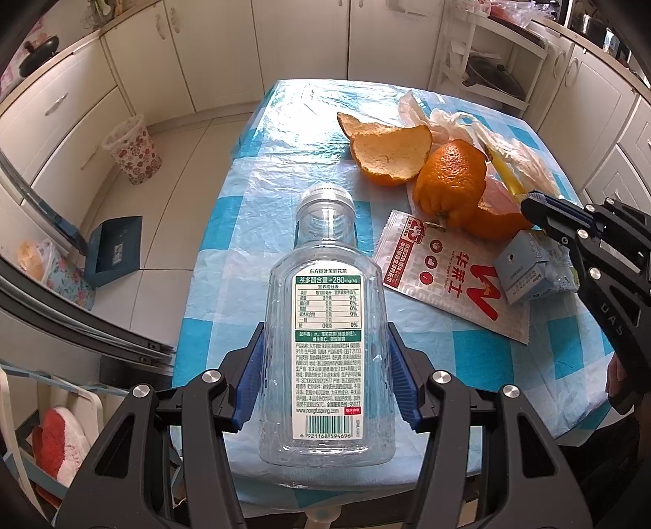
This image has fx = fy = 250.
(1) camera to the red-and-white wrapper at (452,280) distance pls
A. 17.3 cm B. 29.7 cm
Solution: A
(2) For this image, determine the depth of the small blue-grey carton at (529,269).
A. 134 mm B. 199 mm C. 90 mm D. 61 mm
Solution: A
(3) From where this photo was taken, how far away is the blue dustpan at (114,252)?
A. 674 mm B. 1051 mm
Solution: A
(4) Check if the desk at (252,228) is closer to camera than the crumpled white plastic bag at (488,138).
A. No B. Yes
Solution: A
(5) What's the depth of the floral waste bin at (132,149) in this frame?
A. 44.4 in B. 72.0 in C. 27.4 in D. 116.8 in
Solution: C
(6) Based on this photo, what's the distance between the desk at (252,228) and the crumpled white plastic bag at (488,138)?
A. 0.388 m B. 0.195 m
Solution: B
